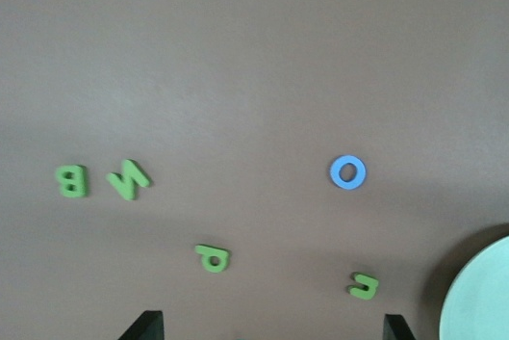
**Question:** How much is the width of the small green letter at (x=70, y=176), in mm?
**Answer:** Looks like 27 mm.

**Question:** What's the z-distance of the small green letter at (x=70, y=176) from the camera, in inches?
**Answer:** I'd estimate 14.3 in.

